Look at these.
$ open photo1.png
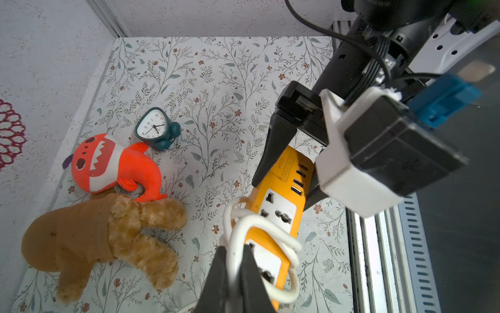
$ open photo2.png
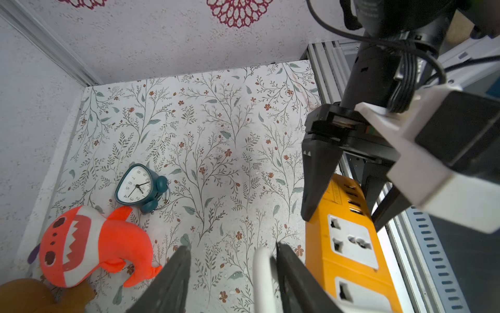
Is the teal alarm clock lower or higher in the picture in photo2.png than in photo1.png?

lower

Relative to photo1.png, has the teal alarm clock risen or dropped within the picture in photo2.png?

dropped

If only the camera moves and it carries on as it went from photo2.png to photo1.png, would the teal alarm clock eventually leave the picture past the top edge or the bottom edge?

the top edge

